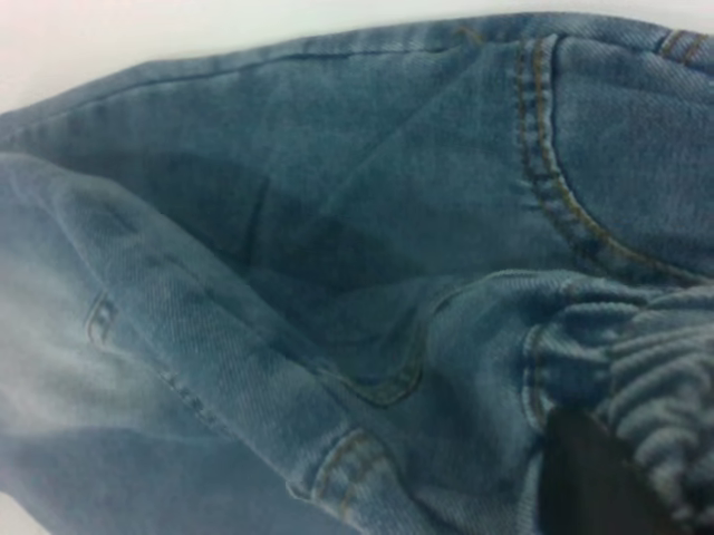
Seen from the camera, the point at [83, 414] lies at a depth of 31 centimeters.
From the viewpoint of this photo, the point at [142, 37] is 35 centimeters away.
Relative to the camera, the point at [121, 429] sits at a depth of 30 centimeters.
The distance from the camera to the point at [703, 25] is 21 centimeters.
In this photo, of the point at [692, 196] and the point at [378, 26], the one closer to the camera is the point at [692, 196].
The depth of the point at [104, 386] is 30 centimeters.
